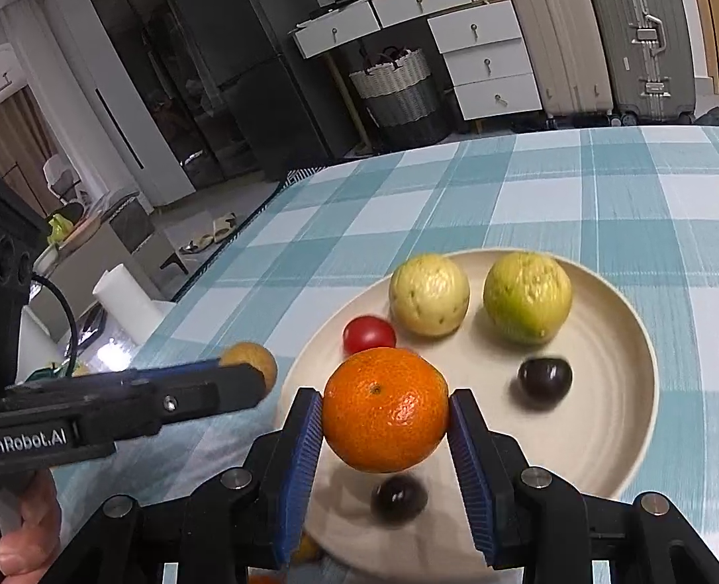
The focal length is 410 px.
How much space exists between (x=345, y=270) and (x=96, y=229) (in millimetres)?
1113

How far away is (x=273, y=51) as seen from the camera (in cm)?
179.7

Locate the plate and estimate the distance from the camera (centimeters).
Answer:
(623, 415), 15.4 centimeters

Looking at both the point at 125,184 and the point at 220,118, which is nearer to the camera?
the point at 220,118

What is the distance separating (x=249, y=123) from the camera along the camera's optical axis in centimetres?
223.1

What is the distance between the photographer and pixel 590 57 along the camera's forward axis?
124.1 centimetres

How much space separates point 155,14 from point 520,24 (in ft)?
7.639

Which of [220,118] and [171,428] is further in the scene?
[220,118]

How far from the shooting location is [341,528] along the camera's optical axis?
0.166 m

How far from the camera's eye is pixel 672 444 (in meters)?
0.138

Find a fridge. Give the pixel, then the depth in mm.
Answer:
(239, 44), 1847 mm

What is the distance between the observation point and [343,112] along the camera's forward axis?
6.977 feet

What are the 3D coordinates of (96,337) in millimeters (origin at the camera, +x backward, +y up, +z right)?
(-745, -94, -571)

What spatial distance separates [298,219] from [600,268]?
13.89 inches

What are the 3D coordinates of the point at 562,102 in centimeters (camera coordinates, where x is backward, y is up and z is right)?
(-144.6, 82.3, 85.2)

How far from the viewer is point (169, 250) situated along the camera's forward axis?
1.768 metres

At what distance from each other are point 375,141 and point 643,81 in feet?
4.634

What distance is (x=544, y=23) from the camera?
4.038 ft
